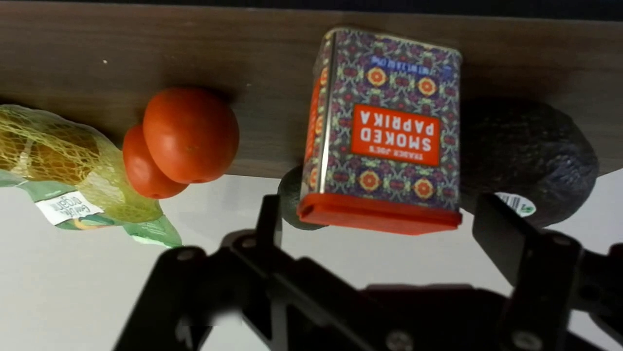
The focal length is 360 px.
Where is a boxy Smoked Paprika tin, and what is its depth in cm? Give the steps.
Pixel: (379, 185)
Edge pixels: (309, 123), (458, 140)
Size in pixels = √((458 - 309)² + (140 - 123)²) = 150 px
Actual size ≈ 6.5 cm
Distance = focal length × actual size / size in pixels = 360 × 6.5 / 150 = 15.6 cm
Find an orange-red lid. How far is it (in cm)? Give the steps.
Pixel: (325, 208)
Edge pixels: (298, 205), (458, 224)
Size in pixels = √((458 - 298)² + (224 - 205)²) = 161 px
Actual size ≈ 6.6 cm
Distance = focal length × actual size / size in pixels = 360 × 6.6 / 161 = 14.8 cm
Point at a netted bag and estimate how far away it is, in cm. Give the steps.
Pixel: (55, 150)
Edge pixels: (70, 185), (94, 129)
Size in pixels = √((94 - 70)² + (185 - 129)²) = 61 px
Actual size ≈ 5.2 cm
Distance = focal length × actual size / size in pixels = 360 × 5.2 / 61 = 30.7 cm
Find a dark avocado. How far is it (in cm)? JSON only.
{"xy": [528, 157], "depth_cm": 17.0}
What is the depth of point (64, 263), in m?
0.55
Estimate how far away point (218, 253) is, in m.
0.12
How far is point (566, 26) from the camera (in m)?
0.14
